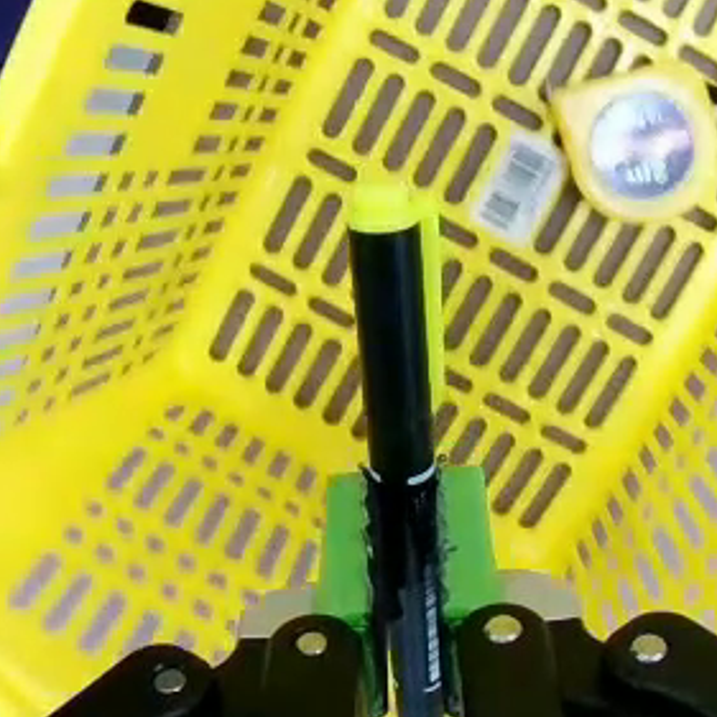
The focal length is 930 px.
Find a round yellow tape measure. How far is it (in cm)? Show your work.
Pixel: (639, 128)
Edges: (623, 75), (662, 218)
Apparent span = √((662 - 623)² + (218 - 75)²) = 148 px
Physical span ≈ 5.5 cm
Distance = focal length × physical span / apparent span = 930 × 5.5 / 148 = 34.6 cm
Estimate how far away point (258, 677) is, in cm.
10.5
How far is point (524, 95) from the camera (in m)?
0.35
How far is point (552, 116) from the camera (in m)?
0.34
